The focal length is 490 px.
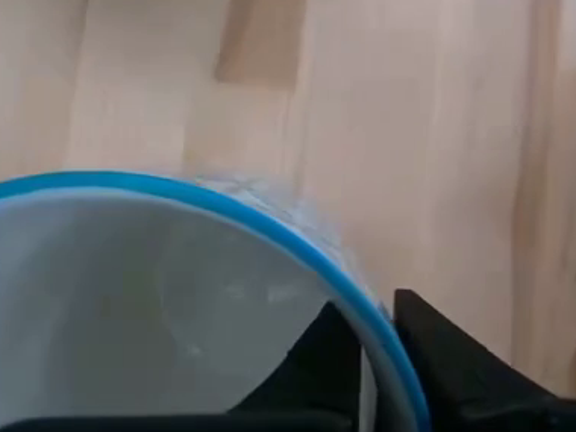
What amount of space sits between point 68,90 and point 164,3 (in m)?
0.047

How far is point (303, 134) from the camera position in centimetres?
17.8

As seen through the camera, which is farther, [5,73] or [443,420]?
[5,73]

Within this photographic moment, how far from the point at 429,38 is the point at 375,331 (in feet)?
0.438

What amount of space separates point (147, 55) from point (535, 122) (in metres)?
0.143

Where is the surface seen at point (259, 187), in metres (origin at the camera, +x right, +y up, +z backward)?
(-0.010, 0.010, -0.177)

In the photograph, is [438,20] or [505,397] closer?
[505,397]

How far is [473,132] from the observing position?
17.2 centimetres

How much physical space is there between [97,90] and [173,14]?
3.9 centimetres

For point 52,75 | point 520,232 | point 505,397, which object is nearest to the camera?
point 505,397

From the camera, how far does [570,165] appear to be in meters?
0.167

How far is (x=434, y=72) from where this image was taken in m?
0.175

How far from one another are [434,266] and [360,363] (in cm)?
10.6

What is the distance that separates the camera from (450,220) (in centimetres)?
17.0

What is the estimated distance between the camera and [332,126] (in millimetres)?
177

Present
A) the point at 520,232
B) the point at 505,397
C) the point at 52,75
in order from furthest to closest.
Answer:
the point at 52,75 → the point at 520,232 → the point at 505,397

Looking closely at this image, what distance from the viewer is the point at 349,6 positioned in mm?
180

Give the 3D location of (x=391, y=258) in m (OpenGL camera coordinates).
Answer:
(0.037, -0.015, -0.171)

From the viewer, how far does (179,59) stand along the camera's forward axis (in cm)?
18.5

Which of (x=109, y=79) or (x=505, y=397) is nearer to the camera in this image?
(x=505, y=397)

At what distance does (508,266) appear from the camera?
0.167m

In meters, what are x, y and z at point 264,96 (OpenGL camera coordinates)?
(-0.008, 0.043, -0.181)

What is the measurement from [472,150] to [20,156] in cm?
16.4
